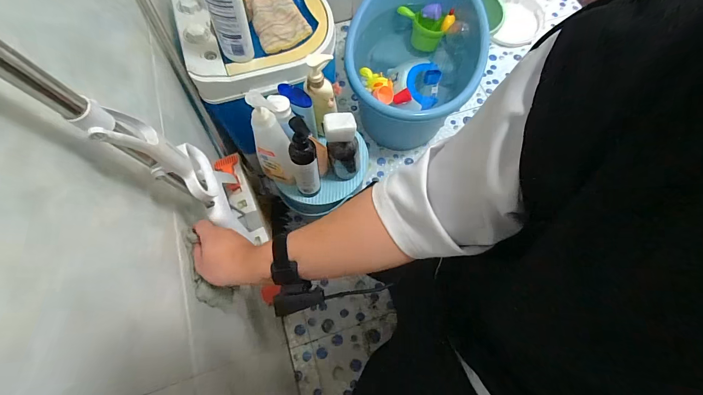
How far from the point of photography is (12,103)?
26.6 cm

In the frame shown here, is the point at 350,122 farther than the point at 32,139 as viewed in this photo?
Yes

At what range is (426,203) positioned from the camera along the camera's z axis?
1.123 feet

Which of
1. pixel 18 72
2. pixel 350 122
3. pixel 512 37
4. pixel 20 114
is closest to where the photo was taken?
pixel 18 72

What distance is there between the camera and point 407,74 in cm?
100.1

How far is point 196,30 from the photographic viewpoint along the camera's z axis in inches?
27.05

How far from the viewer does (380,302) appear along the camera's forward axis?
38.33 inches

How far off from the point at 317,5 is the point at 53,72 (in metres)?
0.612

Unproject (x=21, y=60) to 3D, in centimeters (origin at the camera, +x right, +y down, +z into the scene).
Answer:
(-24.0, -10.0, 22.9)

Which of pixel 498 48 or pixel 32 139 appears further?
pixel 498 48

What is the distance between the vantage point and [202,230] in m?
0.481

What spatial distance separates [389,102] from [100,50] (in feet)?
2.224

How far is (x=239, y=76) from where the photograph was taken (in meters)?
0.695

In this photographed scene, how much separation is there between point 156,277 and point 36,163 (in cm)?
18.1

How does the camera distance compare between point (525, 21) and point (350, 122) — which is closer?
point (350, 122)

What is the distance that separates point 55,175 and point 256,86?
493 millimetres

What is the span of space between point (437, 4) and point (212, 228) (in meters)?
1.038

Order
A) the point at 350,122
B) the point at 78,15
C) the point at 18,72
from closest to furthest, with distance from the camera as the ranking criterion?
the point at 18,72 < the point at 78,15 < the point at 350,122

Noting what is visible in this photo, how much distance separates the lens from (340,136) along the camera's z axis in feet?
2.117

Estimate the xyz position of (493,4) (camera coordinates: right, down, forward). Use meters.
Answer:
(0.555, -0.754, 1.230)

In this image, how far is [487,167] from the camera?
286 millimetres

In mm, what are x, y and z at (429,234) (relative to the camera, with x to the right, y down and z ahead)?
(88, 42, 356)

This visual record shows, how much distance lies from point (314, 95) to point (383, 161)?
528 millimetres
